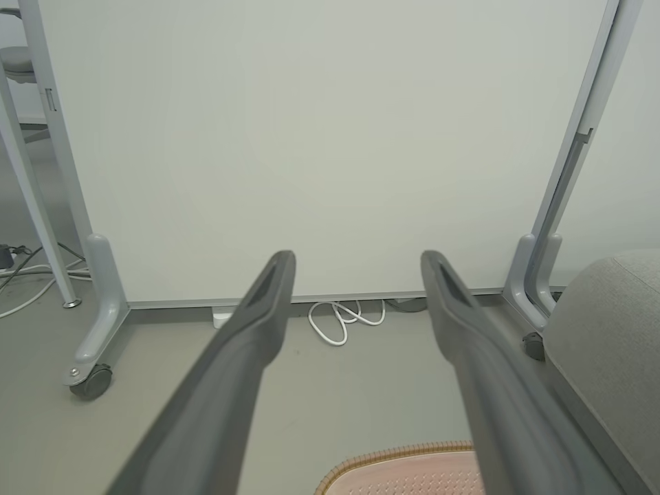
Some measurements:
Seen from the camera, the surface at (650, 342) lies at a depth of forty centimetres.
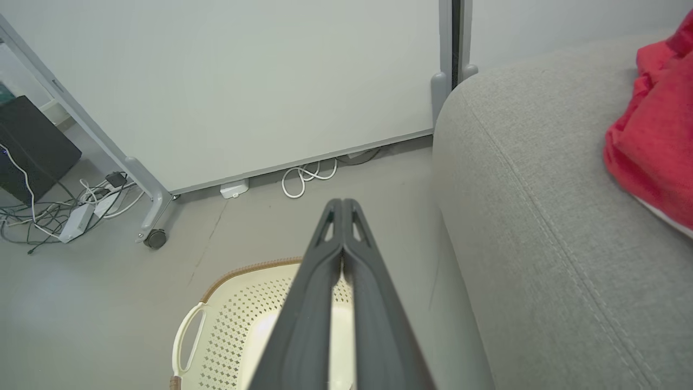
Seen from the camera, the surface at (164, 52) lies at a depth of sixty-one centimetres.
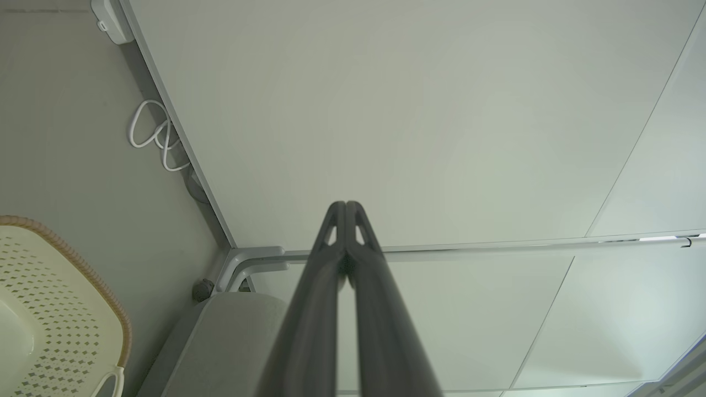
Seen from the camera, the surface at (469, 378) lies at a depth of one hundred twenty-six centimetres.
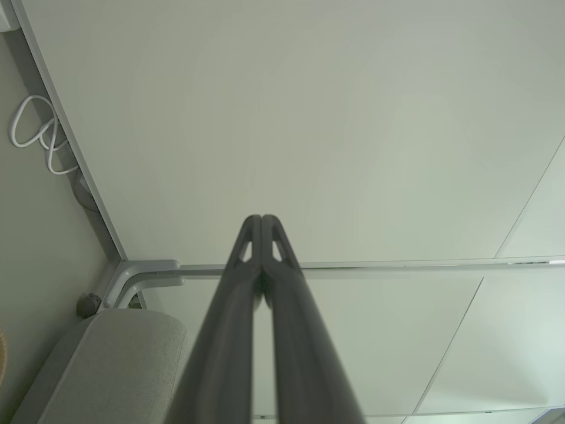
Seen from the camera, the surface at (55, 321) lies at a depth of sixty-five centimetres.
